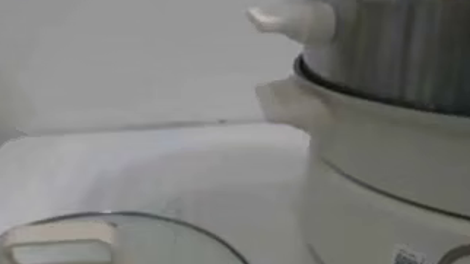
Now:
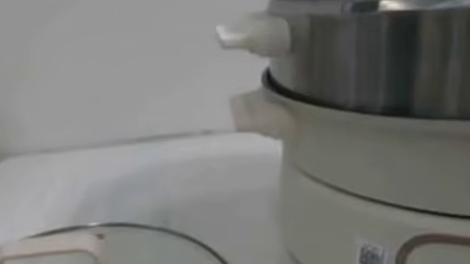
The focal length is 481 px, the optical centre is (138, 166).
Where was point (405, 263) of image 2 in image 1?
out of view
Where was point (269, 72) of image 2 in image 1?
[302, 60]
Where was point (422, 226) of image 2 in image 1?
[468, 235]
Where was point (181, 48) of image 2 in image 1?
[200, 33]
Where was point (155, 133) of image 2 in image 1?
[167, 119]
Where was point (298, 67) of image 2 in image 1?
[340, 56]
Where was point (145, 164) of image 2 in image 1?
[157, 151]
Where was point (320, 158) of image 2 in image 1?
[358, 155]
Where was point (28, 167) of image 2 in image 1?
[35, 148]
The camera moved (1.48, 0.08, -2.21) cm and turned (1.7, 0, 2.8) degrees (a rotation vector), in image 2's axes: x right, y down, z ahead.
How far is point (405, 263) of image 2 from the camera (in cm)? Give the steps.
In image 1: out of view, so can't triangulate
Estimated depth ≈ 28.3 cm
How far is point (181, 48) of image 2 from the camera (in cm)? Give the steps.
In image 1: (200, 33)
Lens distortion: small
With the camera's turn undone = (200, 33) rotated by (-1.7, 0, -2.8) degrees = (193, 45)
Shift in x = 193 - 181 = 12 px
Pixels from centre = 193 - 138 = 55 px
Depth = (focal length × move right - pixels from centre × move ahead) / shift = (481 × 1.48 - 55 × (-2.21)) / 12 = (711.88 - (-121.55)) / 12 = 833.43 / 12 = 69.5 cm
